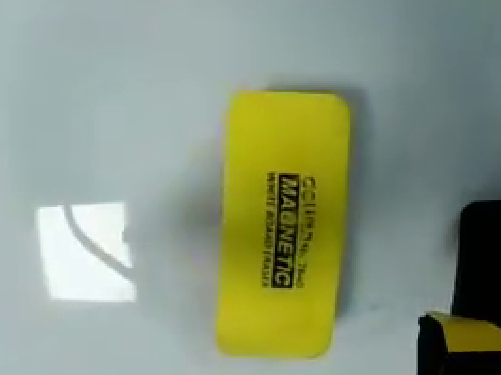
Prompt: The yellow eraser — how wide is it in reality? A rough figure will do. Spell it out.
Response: Five centimetres

